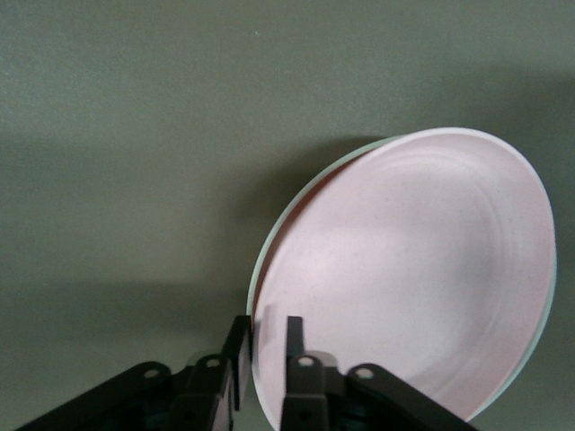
Straight-line range from the fingertips to the pale pink plate at pixel (411,256): 9.8 cm.
